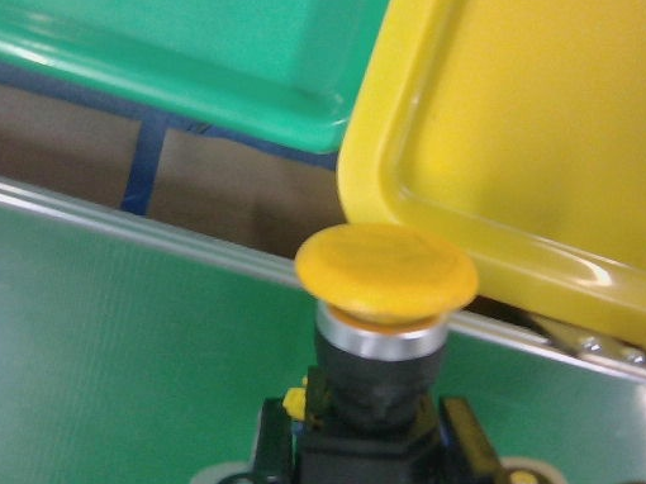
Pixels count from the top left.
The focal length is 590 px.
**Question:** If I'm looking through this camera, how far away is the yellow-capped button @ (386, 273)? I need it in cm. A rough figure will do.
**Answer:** 13

